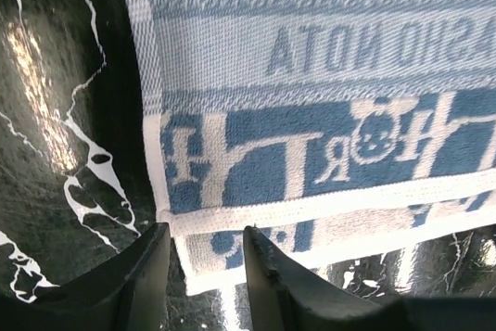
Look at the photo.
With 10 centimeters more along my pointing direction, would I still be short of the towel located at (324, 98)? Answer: no
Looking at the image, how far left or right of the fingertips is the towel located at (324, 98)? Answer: Around 4.8 centimeters to the right.
